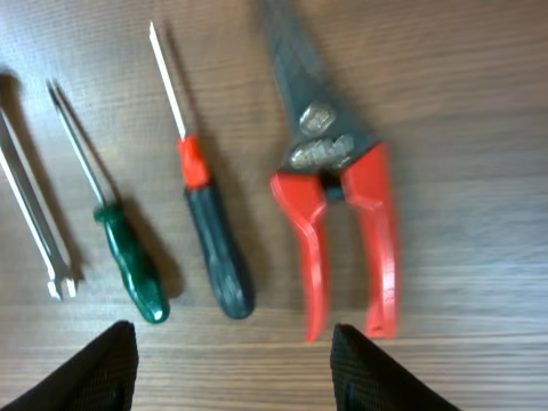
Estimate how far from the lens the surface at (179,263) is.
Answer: 8.0 inches
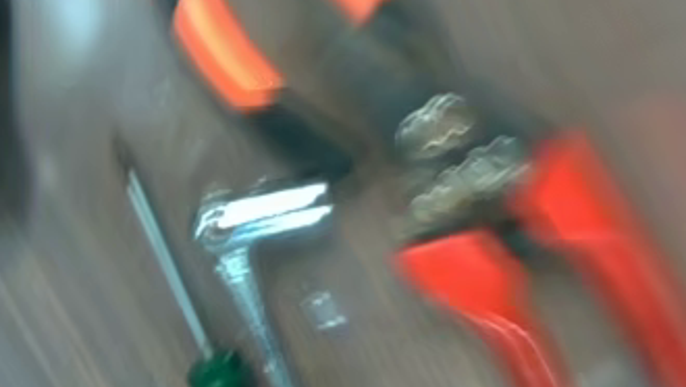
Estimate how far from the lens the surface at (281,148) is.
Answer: 7.1 inches
